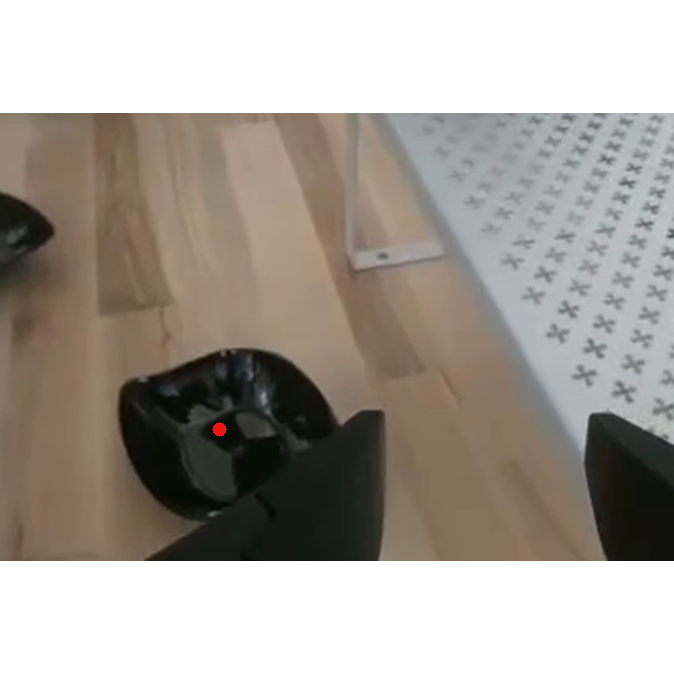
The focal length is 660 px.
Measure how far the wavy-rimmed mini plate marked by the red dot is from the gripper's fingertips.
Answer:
Close to 21.7 centimeters.
